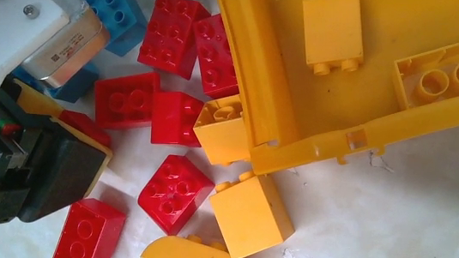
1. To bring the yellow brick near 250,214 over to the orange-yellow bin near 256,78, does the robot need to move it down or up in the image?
up
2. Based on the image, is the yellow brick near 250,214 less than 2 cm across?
No
